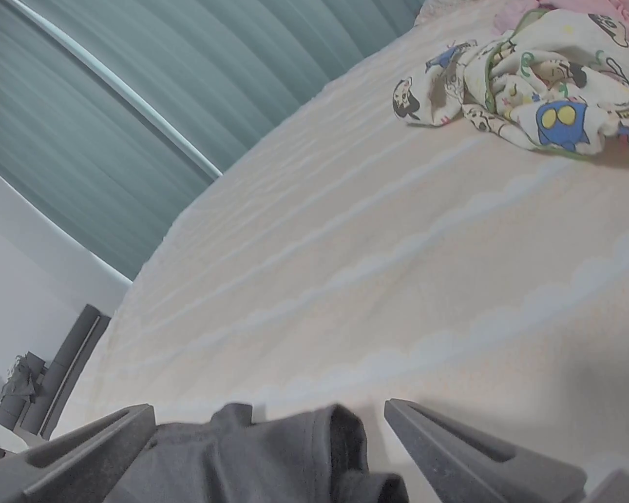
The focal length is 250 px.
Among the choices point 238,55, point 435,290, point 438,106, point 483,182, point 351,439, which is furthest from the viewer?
point 238,55

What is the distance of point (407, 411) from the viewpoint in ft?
0.261

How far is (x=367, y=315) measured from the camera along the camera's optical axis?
0.155 m

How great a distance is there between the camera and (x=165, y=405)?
20.7 centimetres

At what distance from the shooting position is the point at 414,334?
0.422 ft

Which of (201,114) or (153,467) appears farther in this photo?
(201,114)

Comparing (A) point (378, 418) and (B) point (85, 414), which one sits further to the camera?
(B) point (85, 414)

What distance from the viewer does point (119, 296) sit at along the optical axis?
1.919 metres

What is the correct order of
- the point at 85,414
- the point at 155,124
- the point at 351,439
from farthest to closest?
the point at 155,124, the point at 85,414, the point at 351,439

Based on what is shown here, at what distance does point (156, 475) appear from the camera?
0.361ft

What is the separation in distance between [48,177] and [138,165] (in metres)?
0.924

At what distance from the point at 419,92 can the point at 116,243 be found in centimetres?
240.0

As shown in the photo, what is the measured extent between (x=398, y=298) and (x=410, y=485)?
99 mm

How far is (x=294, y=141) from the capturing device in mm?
614

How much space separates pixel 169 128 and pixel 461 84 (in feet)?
5.123

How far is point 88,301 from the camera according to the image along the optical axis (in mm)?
1663

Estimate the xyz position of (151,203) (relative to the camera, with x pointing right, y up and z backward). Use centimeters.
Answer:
(-117.0, 37.9, -159.9)

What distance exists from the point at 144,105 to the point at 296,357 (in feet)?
5.488

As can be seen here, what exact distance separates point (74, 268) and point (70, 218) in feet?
1.530

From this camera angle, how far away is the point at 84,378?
0.493 metres

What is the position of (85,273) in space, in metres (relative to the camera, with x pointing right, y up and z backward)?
(-2.078, -0.152, -1.717)

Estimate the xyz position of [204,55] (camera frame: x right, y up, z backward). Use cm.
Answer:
(-51.3, 104.3, -106.0)

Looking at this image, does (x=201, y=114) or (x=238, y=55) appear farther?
(x=201, y=114)
